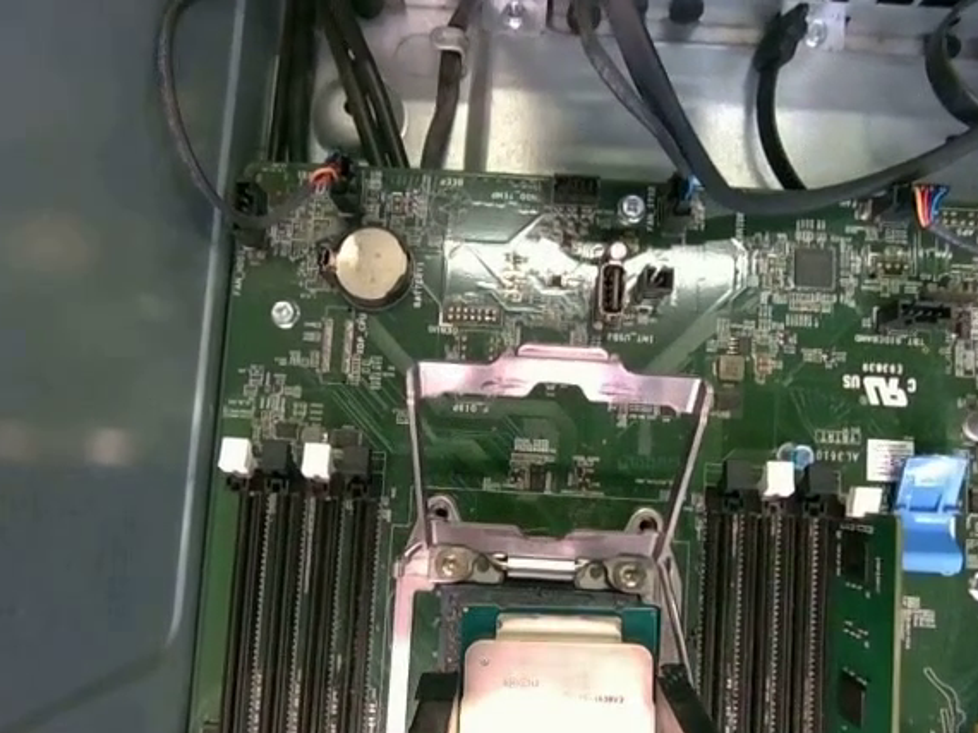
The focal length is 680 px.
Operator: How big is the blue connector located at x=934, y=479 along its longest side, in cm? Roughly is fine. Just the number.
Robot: 3
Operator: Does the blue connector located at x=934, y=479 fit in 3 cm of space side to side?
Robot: yes
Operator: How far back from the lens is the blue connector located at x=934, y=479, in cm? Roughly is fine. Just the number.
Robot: 18
